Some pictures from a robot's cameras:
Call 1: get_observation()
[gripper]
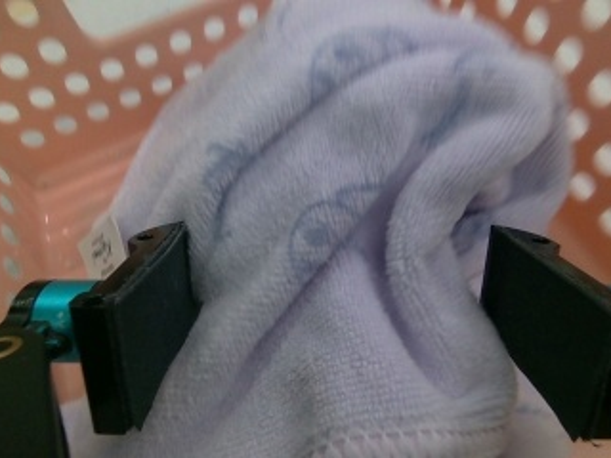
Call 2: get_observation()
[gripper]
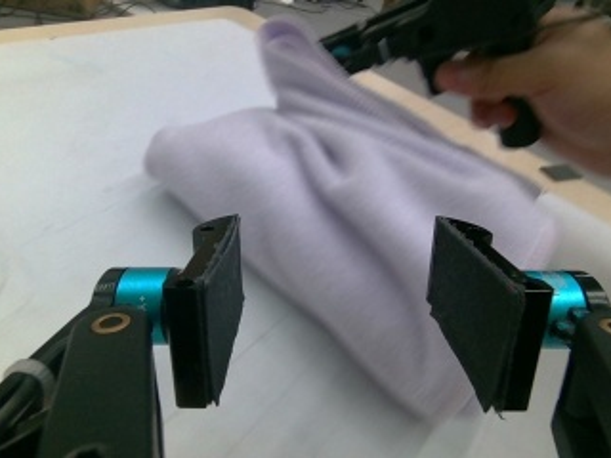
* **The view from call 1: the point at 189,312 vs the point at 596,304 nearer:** The point at 596,304
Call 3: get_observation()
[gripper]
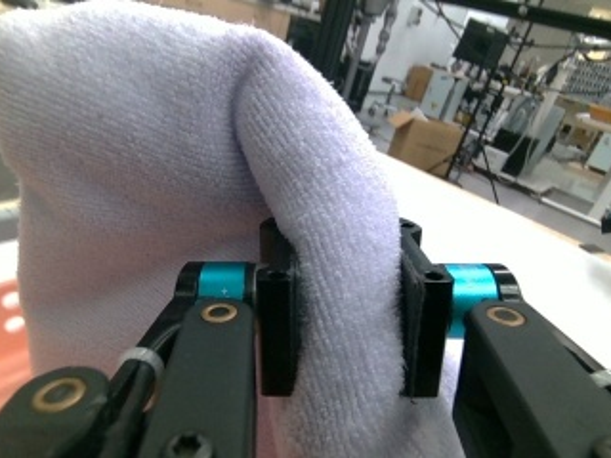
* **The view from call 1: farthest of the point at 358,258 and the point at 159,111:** The point at 159,111
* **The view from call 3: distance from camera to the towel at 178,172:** 8.8 cm
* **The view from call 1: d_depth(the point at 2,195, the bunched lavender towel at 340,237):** 7.7 cm
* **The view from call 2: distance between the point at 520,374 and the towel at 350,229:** 12.0 cm
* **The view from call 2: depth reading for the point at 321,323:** 19.4 cm
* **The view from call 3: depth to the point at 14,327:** 21.1 cm
